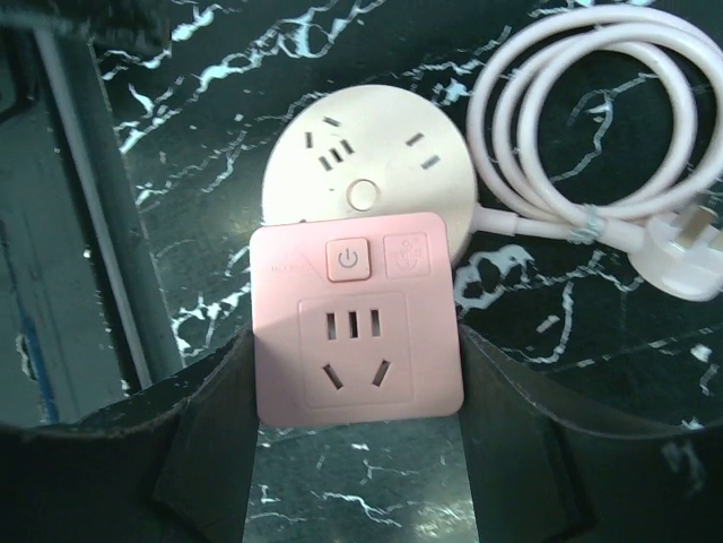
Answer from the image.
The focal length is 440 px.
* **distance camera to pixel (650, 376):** 19.8 cm.
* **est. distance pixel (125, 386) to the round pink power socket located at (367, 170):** 20.0 cm.
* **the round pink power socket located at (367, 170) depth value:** 20.0 cm.
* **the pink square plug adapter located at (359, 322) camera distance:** 12.6 cm.
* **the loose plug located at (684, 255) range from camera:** 16.8 cm.
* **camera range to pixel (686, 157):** 19.0 cm.
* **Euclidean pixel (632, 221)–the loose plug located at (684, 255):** 2.8 cm.
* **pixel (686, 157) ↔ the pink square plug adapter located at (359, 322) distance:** 16.8 cm.
